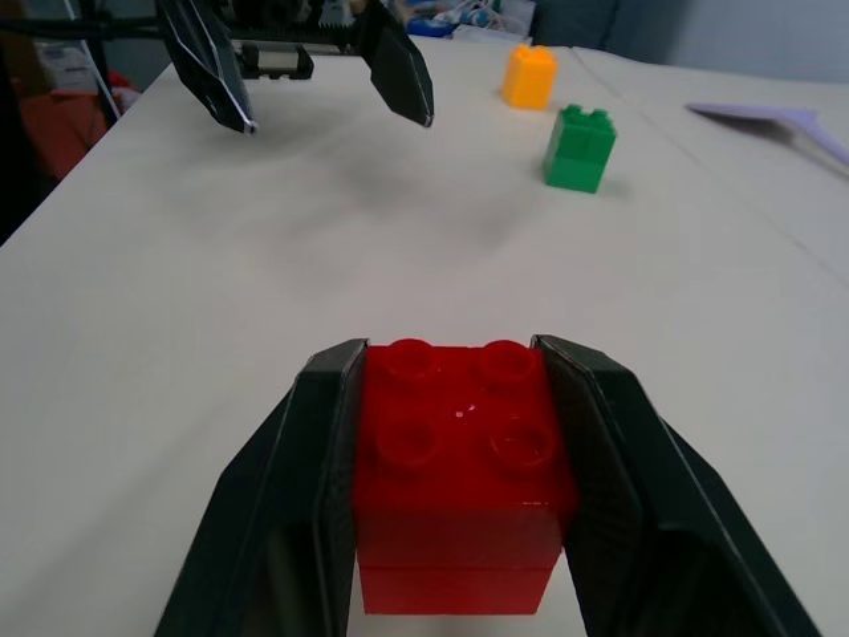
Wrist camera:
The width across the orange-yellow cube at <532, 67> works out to 3.8cm.
